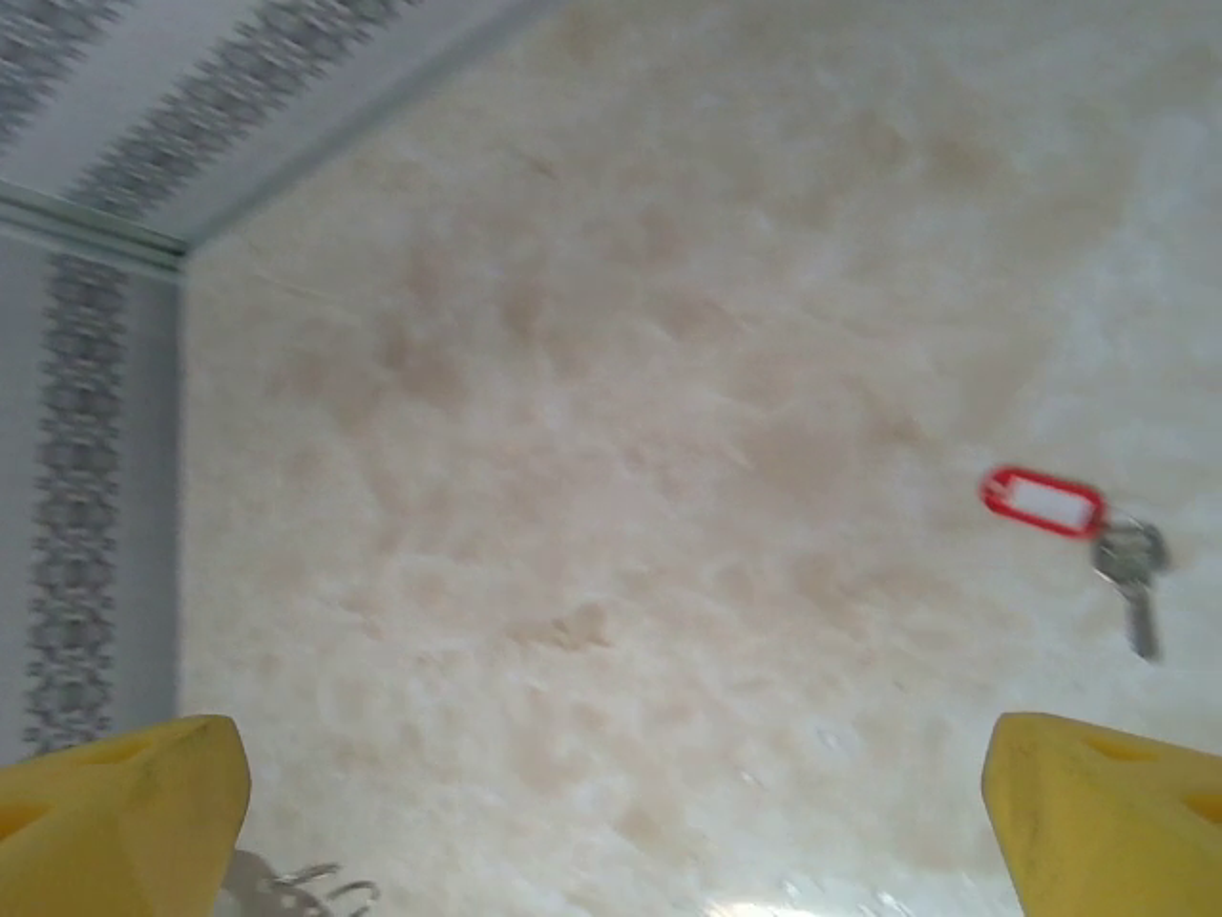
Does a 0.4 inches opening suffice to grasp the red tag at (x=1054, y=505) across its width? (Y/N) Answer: N
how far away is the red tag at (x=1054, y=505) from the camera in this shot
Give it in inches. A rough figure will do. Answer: 13
